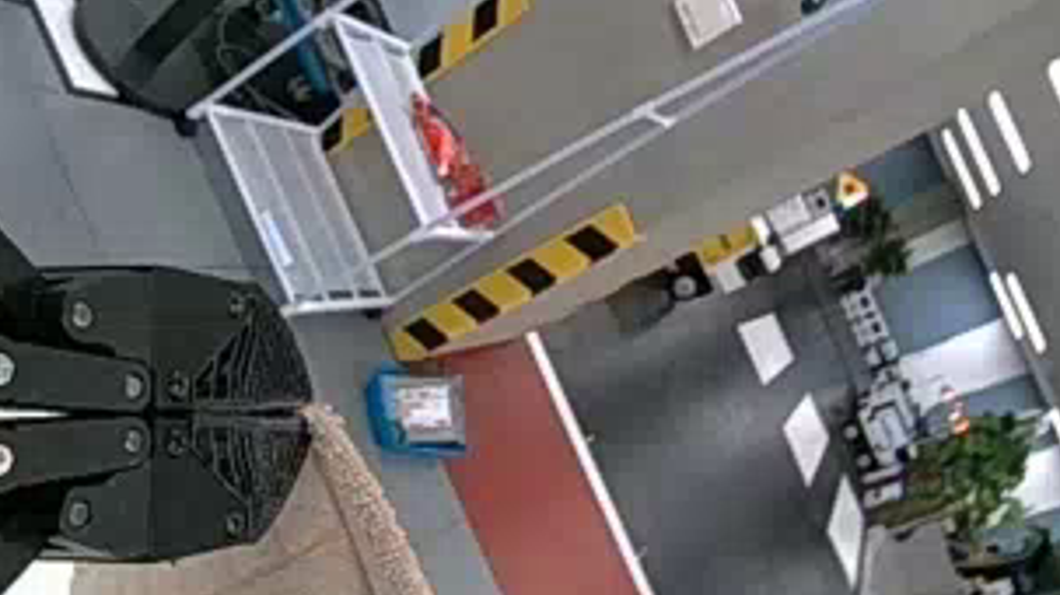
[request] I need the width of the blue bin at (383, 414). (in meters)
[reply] 0.261 meters.
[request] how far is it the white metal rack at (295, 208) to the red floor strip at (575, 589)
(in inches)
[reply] 58.3 inches.
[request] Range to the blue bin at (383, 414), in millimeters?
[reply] 1986 millimeters.
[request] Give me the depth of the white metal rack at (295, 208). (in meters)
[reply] 1.975 meters.
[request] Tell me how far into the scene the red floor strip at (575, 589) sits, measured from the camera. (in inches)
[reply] 101.3 inches.
